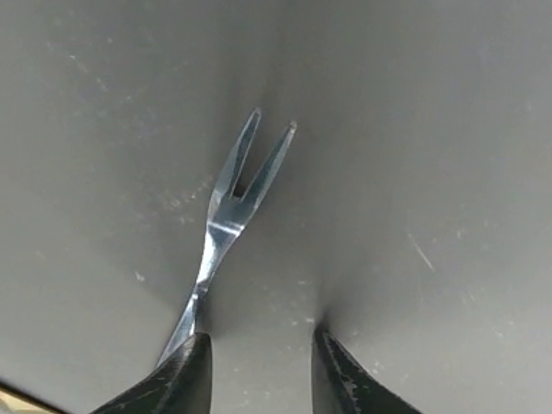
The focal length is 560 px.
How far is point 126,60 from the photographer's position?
10.1 centimetres

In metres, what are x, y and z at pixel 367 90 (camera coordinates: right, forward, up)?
(0.016, 0.101, 0.020)

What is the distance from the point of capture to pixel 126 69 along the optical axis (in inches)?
4.04

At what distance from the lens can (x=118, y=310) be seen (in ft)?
0.489

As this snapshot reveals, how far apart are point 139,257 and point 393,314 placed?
0.064 meters

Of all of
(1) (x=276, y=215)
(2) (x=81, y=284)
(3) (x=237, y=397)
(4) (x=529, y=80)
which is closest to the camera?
(4) (x=529, y=80)

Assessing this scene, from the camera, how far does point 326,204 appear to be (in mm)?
118

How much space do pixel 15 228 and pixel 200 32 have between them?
0.069m

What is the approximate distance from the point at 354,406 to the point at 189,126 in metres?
0.060

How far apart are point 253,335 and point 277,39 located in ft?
0.275

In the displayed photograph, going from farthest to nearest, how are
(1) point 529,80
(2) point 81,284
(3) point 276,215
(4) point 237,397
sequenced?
(4) point 237,397, (2) point 81,284, (3) point 276,215, (1) point 529,80

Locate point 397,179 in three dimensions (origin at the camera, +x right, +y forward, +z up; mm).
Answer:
(24, 113, 5)

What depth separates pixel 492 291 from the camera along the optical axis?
0.131m

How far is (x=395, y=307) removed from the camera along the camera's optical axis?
0.138m

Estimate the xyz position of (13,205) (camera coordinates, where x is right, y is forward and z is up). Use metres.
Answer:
(-0.059, 0.127, 0.000)

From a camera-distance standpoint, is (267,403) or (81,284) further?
(267,403)

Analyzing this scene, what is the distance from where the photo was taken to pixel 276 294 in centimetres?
13.9

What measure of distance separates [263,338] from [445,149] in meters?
0.074

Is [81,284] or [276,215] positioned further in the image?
[81,284]

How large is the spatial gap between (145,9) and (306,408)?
0.128m

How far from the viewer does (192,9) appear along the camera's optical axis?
0.310 ft

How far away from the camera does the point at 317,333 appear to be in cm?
14.3

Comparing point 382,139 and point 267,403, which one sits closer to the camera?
point 382,139
